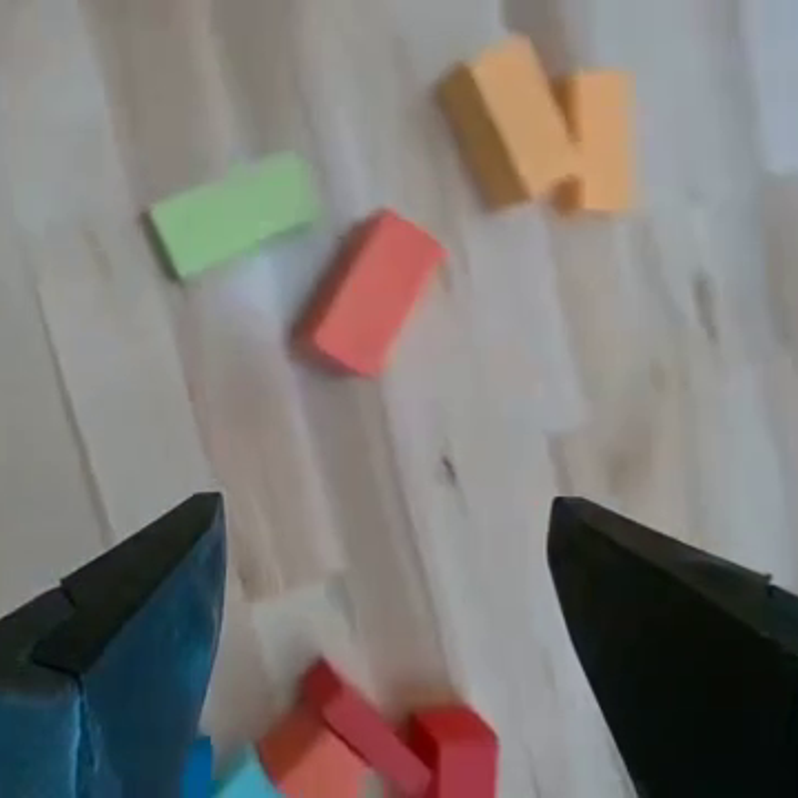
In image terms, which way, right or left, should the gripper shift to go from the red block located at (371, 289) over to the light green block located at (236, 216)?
left
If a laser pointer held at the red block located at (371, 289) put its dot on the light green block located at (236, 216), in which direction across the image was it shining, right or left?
left
